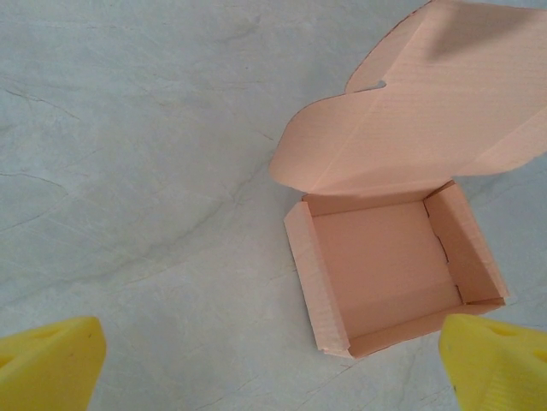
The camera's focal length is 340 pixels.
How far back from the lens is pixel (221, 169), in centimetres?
about 26.8 cm
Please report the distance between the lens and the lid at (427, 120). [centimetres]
about 18.7 cm
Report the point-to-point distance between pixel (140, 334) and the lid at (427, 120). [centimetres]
about 21.5 cm
